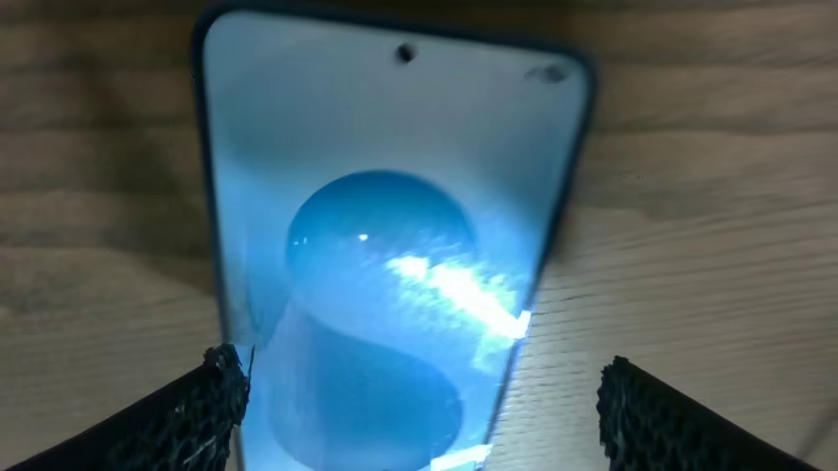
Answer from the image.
Operator: By how much, and which way, is the phone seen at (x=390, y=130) off to the side of the gripper?
Robot: 0.5 centimetres to the left.
Operator: For the tool to point directly at the phone, does it move up or down in the camera picture?
(1) up (2) down
Robot: (1)
Operator: How much approach distance remains between the fingertips and the phone?
Robot: 1.6 centimetres.
